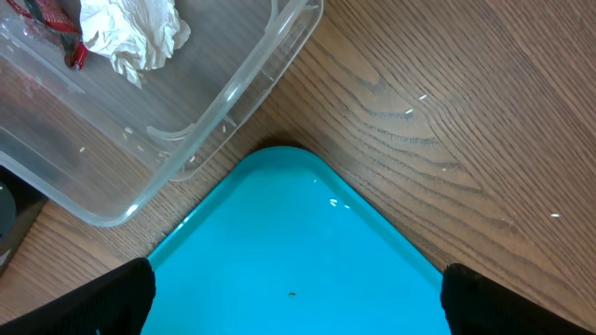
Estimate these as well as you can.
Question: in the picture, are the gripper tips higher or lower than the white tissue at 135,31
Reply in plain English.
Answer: In the picture, the gripper tips appear lower than the white tissue at 135,31.

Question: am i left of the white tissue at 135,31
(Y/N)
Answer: N

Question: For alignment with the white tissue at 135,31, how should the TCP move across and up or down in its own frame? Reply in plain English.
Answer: The sideways and vertical offset from the gripper's axis to the white tissue at 135,31 is 10.2 cm left and 6.7 cm up.

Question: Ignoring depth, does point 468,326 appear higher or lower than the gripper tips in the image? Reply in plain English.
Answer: In the image, point 468,326 appears lower than the gripper tips.

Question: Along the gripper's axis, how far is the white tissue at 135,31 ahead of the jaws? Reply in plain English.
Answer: Counting only the direction the gripper points, the white tissue at 135,31 is ahead of the jaw tips by 13.5 cm.

